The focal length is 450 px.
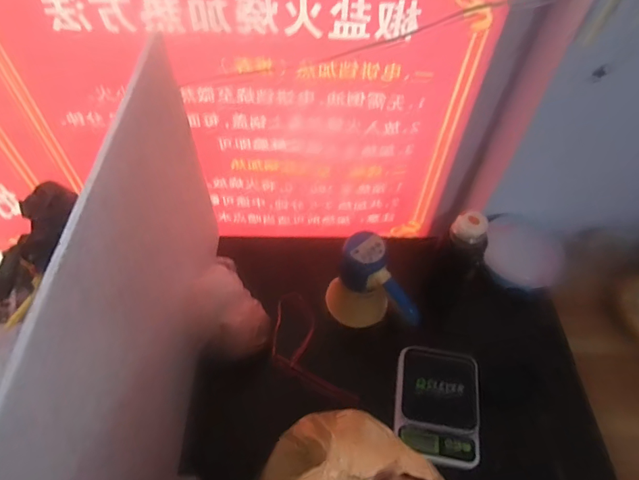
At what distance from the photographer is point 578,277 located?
45.51 inches

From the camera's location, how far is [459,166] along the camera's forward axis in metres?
1.072

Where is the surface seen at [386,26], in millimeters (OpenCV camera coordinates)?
(119, -383, 788)

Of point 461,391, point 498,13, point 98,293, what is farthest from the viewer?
point 461,391

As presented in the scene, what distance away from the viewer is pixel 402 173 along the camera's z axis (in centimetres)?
109.8

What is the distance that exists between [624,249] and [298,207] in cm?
82.9

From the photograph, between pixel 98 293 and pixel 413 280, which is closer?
pixel 98 293

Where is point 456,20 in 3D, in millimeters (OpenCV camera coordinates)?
(241, -384, 773)

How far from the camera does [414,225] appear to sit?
127.5cm

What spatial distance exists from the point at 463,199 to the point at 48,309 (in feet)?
3.266

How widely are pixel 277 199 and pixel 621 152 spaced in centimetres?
114.6

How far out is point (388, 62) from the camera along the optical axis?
84.9cm

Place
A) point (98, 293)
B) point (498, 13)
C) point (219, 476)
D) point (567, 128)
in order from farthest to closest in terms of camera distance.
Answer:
1. point (567, 128)
2. point (219, 476)
3. point (498, 13)
4. point (98, 293)

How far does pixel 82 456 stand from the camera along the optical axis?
0.437 meters

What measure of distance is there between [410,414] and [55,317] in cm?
63.2

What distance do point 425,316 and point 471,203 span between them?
34.6 cm

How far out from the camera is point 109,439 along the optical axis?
0.497 m

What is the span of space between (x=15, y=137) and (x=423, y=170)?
3.120ft

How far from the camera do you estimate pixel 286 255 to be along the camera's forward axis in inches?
43.07

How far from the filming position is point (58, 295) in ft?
1.269

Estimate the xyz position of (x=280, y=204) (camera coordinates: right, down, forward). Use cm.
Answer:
(-10.5, -9.7, 121.1)

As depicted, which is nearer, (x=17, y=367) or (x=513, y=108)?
(x=17, y=367)

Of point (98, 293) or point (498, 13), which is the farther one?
point (498, 13)
